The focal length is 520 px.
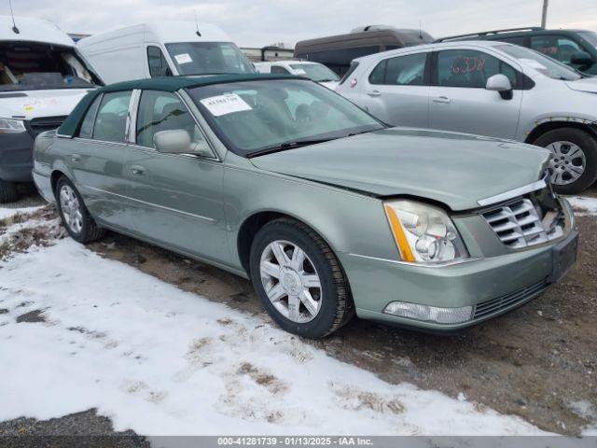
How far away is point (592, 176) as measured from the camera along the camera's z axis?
5.42 metres

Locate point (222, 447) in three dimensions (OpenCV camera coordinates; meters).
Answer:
(-0.33, 0.98, 2.28)

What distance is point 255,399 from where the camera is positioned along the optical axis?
2.55 meters

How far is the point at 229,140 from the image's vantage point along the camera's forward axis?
10.8 feet

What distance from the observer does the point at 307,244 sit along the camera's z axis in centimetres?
277

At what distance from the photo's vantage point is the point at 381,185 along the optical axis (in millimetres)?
2602

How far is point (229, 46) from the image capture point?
10648 mm

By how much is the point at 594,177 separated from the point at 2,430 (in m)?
5.58

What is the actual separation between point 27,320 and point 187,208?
4.28ft

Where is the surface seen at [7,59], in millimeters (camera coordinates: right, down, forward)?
(-4378, -2481, 7852)

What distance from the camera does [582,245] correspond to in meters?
4.18

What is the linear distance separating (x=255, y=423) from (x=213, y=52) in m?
9.03

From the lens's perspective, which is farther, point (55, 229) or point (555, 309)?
point (55, 229)

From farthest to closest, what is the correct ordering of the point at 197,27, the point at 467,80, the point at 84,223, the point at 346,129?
the point at 197,27, the point at 467,80, the point at 84,223, the point at 346,129

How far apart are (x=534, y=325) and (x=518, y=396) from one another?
2.44 feet

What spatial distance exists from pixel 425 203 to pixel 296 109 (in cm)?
158

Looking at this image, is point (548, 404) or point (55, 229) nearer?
point (548, 404)

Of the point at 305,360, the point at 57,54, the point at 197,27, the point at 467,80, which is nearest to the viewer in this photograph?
the point at 305,360

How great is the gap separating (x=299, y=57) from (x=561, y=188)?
12962mm

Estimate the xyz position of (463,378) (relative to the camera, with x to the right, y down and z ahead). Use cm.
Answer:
(83, 78, 263)

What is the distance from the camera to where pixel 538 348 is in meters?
2.86

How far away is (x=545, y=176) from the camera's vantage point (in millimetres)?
3000

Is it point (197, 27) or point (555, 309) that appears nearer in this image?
point (555, 309)
